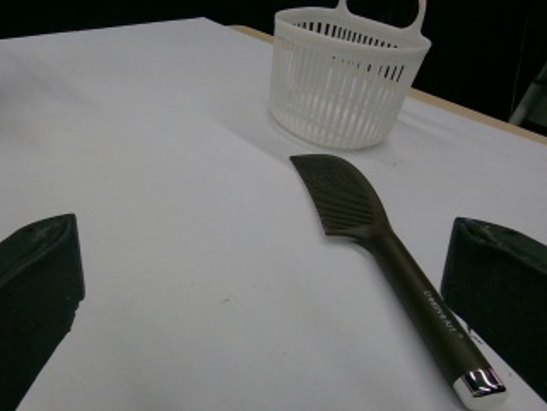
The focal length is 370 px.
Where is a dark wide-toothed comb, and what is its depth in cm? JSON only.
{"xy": [344, 199], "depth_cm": 27.2}
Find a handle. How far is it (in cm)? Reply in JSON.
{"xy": [465, 369], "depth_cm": 16.3}
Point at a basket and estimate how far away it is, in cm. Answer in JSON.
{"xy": [347, 59], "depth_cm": 28.5}
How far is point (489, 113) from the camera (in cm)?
164.6
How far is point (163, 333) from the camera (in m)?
0.186
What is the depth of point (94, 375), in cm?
16.6
